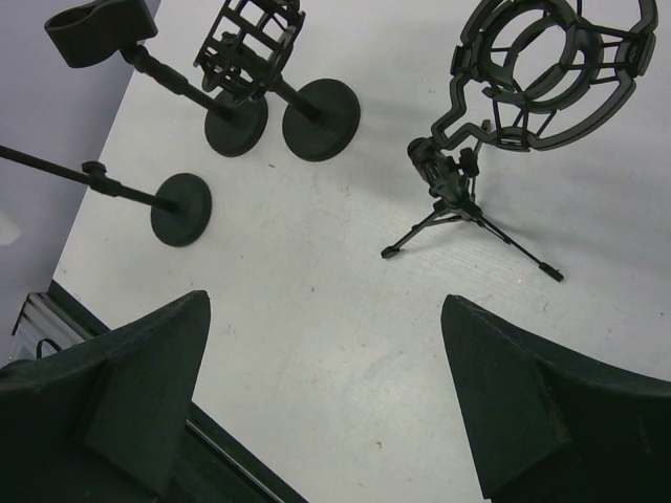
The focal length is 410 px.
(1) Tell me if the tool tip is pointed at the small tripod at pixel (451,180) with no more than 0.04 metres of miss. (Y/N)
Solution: N
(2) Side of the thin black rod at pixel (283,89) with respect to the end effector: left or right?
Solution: left
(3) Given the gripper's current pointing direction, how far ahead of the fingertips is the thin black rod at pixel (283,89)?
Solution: ~35.0 centimetres
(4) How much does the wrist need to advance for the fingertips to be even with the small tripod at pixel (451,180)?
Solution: ~13.2 centimetres
